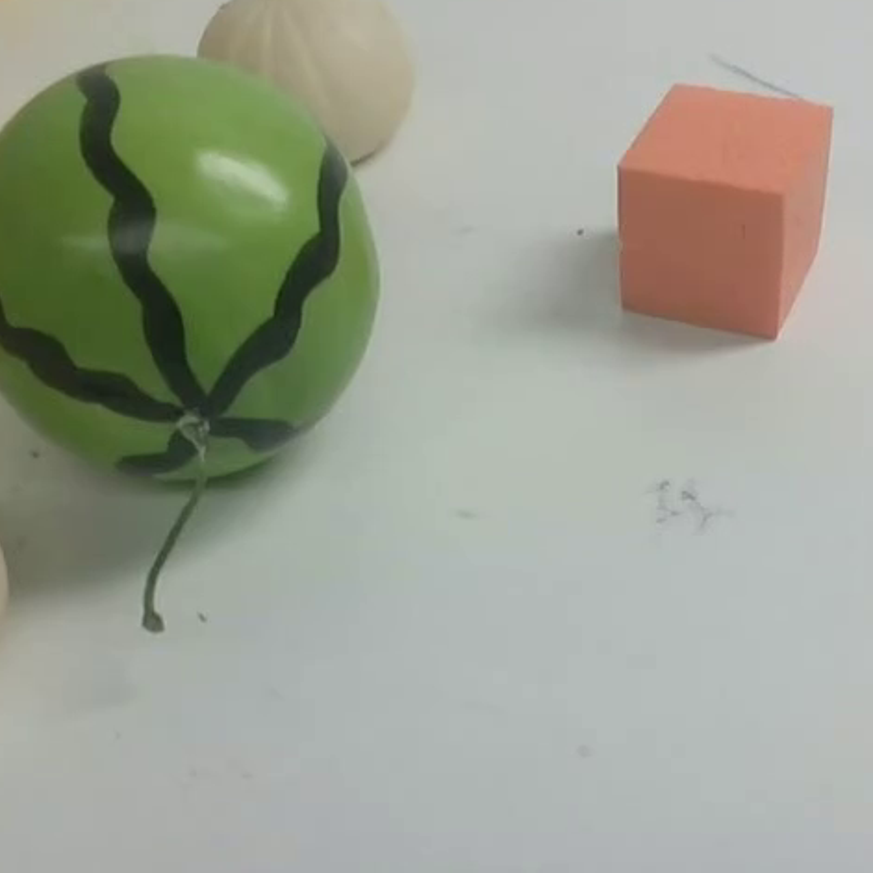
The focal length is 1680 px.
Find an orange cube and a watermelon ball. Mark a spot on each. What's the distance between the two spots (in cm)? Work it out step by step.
Orange cube: at (723, 167), depth ≈ 32.4 cm
Watermelon ball: at (164, 245), depth ≈ 27.1 cm
Offset in the image plane ≈ 10.0 cm
Depth offset = 32.4 − 27.1 = 5.3 cm
Straight-line distance = √(offset in the image plane² + depth offset²) = √(10.0² + 5.3²) = 11.3 cm
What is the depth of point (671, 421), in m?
0.321
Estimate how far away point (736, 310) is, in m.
0.339
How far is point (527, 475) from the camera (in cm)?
31.3
